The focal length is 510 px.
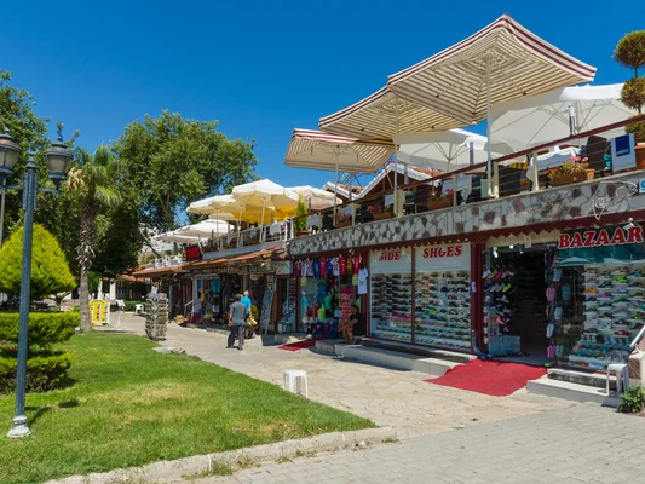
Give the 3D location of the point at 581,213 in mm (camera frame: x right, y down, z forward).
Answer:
(4413, -484, 8767)

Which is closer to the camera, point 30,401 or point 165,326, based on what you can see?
point 30,401

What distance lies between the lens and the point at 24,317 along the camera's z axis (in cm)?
635

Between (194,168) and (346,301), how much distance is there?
96.3ft

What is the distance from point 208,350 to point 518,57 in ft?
38.6

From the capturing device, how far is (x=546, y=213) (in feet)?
30.6

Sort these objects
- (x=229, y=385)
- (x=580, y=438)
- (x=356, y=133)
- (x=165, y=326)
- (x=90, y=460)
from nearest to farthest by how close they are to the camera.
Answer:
1. (x=90, y=460)
2. (x=580, y=438)
3. (x=229, y=385)
4. (x=356, y=133)
5. (x=165, y=326)

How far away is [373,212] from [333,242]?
83.5 inches

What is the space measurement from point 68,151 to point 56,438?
3.63m

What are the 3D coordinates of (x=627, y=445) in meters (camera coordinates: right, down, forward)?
(3.38, 2.26, 5.71)

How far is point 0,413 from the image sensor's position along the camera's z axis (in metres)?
6.88

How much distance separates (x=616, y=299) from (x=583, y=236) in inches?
46.0

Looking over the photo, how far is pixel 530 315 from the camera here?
1271cm

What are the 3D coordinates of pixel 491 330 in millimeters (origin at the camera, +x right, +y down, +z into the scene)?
(3641, 1913, 11040)

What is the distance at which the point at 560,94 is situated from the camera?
1101cm

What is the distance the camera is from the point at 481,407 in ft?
26.4

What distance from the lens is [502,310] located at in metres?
11.2

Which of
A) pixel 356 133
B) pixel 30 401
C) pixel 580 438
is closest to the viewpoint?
pixel 580 438

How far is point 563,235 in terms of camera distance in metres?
9.24

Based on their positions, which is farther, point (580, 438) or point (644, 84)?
point (644, 84)

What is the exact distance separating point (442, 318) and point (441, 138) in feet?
17.8

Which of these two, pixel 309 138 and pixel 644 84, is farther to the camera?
pixel 309 138

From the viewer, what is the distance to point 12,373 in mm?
8344
